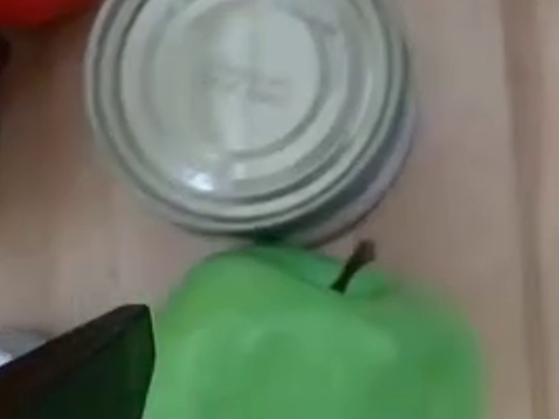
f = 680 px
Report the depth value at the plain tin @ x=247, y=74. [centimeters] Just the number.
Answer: 16
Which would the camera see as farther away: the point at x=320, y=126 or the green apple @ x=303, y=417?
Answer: point at x=320, y=126
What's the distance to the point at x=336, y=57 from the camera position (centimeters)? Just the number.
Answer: 16
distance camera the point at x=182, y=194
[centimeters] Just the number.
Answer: 16
